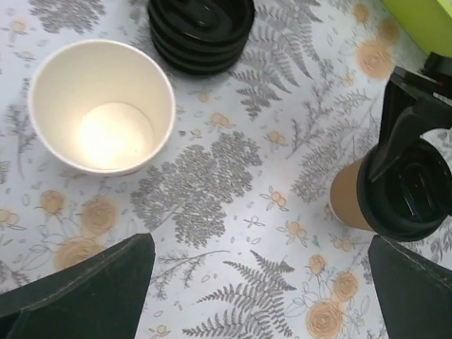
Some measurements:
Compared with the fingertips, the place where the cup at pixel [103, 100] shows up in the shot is higher.
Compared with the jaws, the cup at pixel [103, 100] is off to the left.
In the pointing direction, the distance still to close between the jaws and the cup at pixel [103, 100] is 17.7 centimeters.
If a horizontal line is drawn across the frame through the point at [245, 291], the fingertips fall above it.
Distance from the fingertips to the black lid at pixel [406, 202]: 18.8 centimeters.
